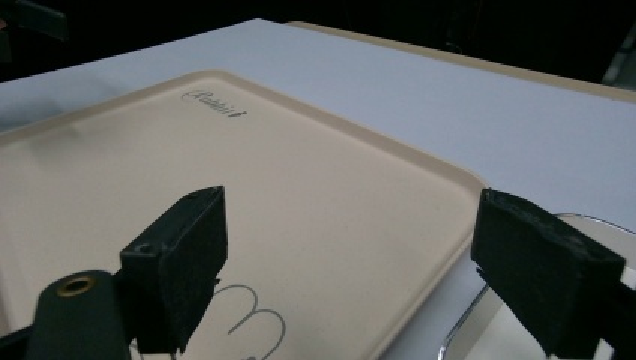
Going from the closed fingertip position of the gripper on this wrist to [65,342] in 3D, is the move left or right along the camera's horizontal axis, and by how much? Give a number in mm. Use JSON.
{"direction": "left", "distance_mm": 45}

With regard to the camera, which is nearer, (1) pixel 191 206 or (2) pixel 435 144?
(1) pixel 191 206

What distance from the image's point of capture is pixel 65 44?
0.522 meters

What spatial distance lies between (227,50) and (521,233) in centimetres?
53.4

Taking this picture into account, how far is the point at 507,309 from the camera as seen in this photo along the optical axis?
0.543 ft

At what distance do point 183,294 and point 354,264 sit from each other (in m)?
0.132

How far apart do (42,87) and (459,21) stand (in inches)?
66.34

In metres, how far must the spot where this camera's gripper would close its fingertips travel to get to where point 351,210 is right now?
0.113

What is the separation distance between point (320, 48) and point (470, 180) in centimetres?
36.3

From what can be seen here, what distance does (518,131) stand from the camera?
297 millimetres

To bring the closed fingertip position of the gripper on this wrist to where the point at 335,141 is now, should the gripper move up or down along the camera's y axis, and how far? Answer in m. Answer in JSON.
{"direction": "up", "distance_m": 0.040}

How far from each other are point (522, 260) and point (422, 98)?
0.311m

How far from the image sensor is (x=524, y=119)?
12.35 inches

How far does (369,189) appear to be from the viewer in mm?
239

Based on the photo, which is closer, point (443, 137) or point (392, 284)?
point (392, 284)

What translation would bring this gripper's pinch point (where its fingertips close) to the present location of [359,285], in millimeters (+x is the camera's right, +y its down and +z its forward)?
(14, 52, 66)

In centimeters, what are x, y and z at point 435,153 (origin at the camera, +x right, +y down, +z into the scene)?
(10.0, -2.2, 27.6)

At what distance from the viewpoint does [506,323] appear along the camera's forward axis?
160 millimetres

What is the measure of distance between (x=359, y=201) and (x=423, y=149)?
0.301 feet

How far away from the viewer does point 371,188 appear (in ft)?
0.788

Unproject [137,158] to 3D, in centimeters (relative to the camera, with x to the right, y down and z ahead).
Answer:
(-16.0, -1.9, 28.8)

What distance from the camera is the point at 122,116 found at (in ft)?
1.164

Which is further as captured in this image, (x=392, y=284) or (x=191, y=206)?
(x=392, y=284)

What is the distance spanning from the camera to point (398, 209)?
0.223 m

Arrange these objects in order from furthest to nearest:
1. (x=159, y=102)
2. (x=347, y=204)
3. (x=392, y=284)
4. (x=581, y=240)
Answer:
(x=159, y=102) > (x=347, y=204) > (x=392, y=284) > (x=581, y=240)

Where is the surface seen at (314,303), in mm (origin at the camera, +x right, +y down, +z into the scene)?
(-2, 65, 172)

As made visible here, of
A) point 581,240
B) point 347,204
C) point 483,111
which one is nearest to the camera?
point 581,240
